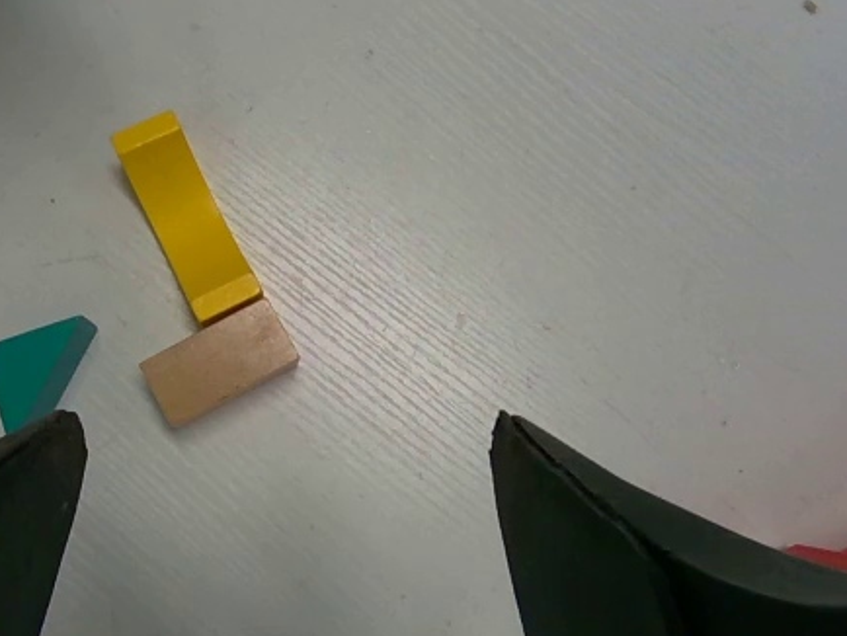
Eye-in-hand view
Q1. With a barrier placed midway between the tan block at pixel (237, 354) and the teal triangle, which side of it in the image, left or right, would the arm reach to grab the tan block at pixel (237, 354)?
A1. right

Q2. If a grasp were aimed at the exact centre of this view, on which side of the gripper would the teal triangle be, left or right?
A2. left

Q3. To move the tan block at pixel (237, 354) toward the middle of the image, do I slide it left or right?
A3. right

